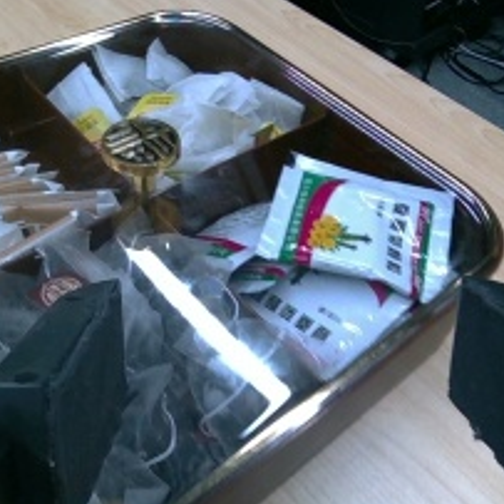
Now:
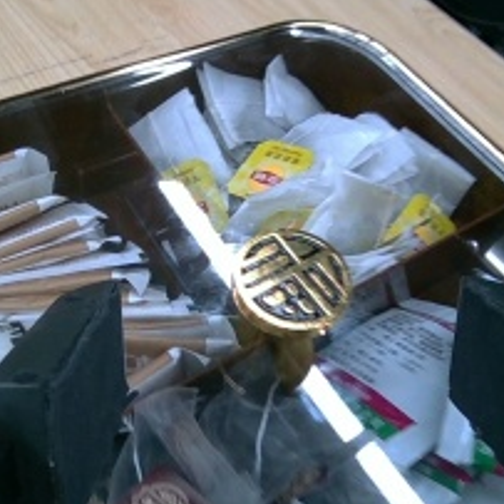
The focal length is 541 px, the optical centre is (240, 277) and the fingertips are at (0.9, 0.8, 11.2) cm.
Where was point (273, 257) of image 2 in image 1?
[129, 134]
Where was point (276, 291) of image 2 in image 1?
[130, 150]
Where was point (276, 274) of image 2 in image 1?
[130, 142]
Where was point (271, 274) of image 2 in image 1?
[127, 142]
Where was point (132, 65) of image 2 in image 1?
[39, 47]
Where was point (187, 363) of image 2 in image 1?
[83, 218]
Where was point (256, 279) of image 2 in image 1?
[117, 145]
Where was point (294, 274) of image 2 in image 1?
[142, 141]
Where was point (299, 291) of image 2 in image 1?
[145, 149]
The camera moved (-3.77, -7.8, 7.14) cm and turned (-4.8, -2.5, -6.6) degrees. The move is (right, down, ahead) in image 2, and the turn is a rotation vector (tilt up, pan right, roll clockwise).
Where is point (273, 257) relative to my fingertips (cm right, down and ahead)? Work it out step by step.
Same point in image 1: (129, 134)
Lens distortion: small
Corrected for the turn = (129, 134) rotated by (4.8, 2.5, 6.6) degrees = (171, 75)
Disparity in y = 75 - 257 = -182 px
Pixels from centre = 75 - 277 = -202 px
Depth = (focal length × move down - pixels from centre × move ahead) / disparity = (541 × (-7.8) - (-202) × 7.14) / (-182) = (-4219.8 - (-1442.28)) / (-182) = -2777.52 / (-182) = 15.3 cm
Right of the camera = (x - centre x) × depth / focal length = (273 - 240) × 15.3 / 541 = 0.9 cm
Down from the camera = (y - centre y) × depth / focal length = (257 - 277) × 15.3 / 541 = -0.6 cm
From the fingertips = (right, down, depth) - fingertips = (0.9, -0.6, 15.3) - (0.9, 0.8, 11.2) = (0.0, -1.4, 4.1) cm
Would the fingertips close on that exact spot? no
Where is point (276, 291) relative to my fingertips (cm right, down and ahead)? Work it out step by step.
Same point in image 1: (130, 150)
Lens distortion: small
Corrected for the turn = (130, 150) rotated by (4.8, 2.5, 6.6) degrees = (170, 92)
Disparity in y = 92 - 291 = -199 px
Pixels from centre = 92 - 277 = -185 px
Depth = (focal length × move down - pixels from centre × move ahead) / disparity = (541 × (-7.8) - (-185) × 7.14) / (-199) = (-4219.8 - (-1320.9)) / (-199) = -2898.9 / (-199) = 14.6 cm
Right of the camera = (x - centre x) × depth / focal length = (276 - 240) × 14.6 / 541 = 1.0 cm
Down from the camera = (y - centre y) × depth / focal length = (291 - 277) × 14.6 / 541 = 0.4 cm
From the fingertips = (right, down, depth) - fingertips = (1.0, 0.4, 14.6) - (0.9, 0.8, 11.2) = (0.1, -0.4, 3.4) cm
Would the fingertips close on that exact spot? no
